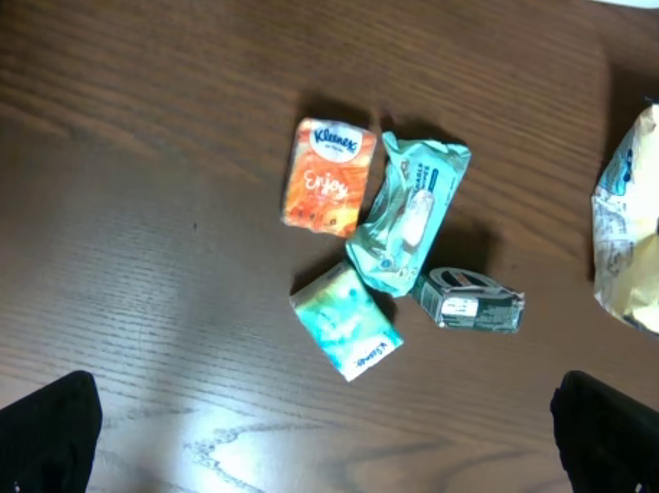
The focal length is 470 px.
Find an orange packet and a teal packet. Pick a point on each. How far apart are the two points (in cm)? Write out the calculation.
Orange packet: pixel (333, 146), depth ≈ 31.3 cm
Teal packet: pixel (391, 241), depth ≈ 32.9 cm
Gap across the image ≈ 7.6 cm
Depth gap = 32.9 - 31.3 = 1.6 cm
Total distance = √(gap across the image² + depth gap²) = √(7.6² + 1.6²) = 7.8 cm
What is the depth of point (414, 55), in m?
0.342
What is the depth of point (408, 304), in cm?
37.8
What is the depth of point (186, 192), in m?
0.329
